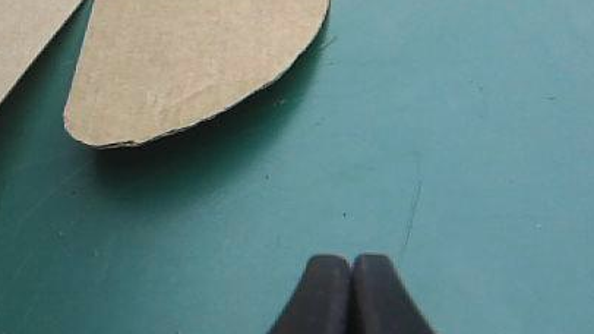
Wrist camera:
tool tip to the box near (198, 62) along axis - 6.4 inches
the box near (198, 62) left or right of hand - left
